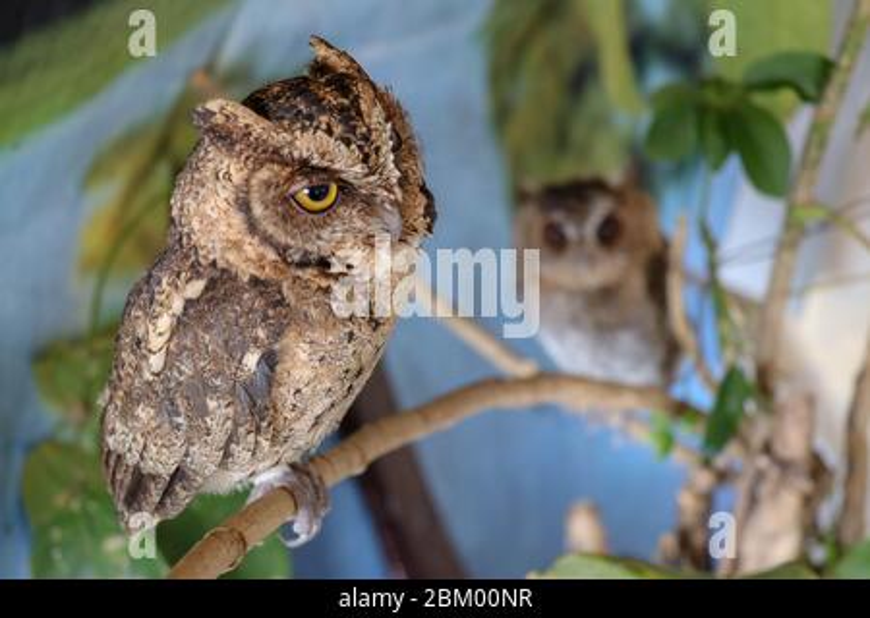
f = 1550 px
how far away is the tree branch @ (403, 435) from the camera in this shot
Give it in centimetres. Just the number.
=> 73.0
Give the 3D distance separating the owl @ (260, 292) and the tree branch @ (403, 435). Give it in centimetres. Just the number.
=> 19.7
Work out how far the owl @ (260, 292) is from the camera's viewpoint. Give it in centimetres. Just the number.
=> 55.0
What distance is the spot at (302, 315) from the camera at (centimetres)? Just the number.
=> 55.1
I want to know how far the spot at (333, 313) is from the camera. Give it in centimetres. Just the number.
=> 55.1
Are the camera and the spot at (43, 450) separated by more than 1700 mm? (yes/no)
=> No.
